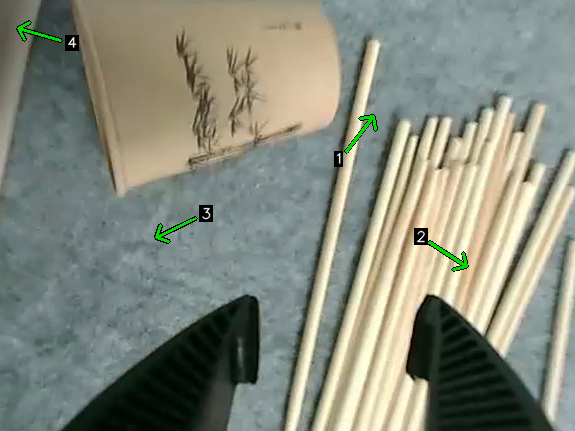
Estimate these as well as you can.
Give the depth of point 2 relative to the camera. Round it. 26 centimeters
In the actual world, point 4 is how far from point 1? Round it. 15 centimeters
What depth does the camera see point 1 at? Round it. 26 centimeters
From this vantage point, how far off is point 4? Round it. 22 centimeters
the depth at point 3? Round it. 23 centimeters
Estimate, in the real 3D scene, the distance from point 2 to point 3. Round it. 14 centimeters
